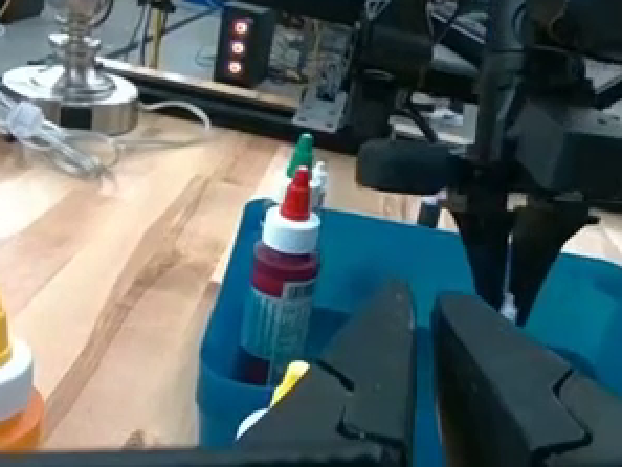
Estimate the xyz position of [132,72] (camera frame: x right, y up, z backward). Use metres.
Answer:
(-0.213, 0.196, -0.828)

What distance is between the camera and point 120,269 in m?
0.475

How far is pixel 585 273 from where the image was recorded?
437 mm

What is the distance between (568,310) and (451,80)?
1.458ft

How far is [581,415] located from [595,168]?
0.911 ft

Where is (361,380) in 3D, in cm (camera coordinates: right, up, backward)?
(0.5, -1.5, -7.2)

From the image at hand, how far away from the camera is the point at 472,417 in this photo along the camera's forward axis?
80mm

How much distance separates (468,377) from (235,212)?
51.0cm

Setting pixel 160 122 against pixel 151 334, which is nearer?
pixel 151 334

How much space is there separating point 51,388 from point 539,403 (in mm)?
343

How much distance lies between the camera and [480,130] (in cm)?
37.3

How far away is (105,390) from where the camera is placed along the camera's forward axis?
0.372 m

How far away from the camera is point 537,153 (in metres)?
0.328

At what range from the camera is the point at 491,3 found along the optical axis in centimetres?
36.4

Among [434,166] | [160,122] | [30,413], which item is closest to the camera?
[30,413]

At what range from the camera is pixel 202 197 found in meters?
0.593

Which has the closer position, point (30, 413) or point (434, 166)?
point (30, 413)

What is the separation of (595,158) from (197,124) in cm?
52.4

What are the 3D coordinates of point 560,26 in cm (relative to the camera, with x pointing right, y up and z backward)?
(11.4, 9.5, -29.7)

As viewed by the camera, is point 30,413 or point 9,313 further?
point 9,313

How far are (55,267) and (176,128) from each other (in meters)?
0.299

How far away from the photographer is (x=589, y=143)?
0.309 metres

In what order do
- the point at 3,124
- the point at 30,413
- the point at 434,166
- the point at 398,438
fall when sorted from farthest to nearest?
1. the point at 3,124
2. the point at 434,166
3. the point at 30,413
4. the point at 398,438
